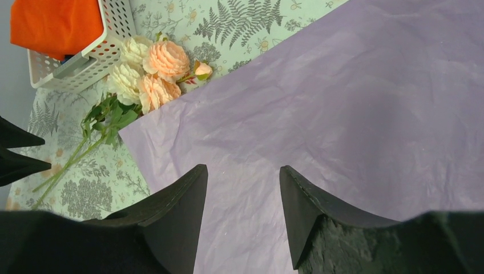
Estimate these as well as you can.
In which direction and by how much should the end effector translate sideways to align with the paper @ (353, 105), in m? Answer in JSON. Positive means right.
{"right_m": 0.141}
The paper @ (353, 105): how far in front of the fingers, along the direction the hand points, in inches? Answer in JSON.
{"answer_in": 6.1}
